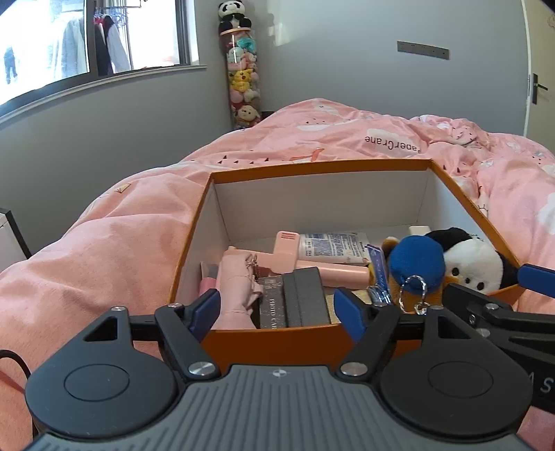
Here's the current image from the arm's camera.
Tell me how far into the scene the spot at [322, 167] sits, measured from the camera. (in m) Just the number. 0.309
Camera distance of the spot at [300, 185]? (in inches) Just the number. 12.8
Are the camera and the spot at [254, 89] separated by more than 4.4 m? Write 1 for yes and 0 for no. 0
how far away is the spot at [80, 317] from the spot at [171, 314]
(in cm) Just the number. 10.9
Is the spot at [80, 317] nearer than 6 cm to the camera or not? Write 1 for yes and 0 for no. 0
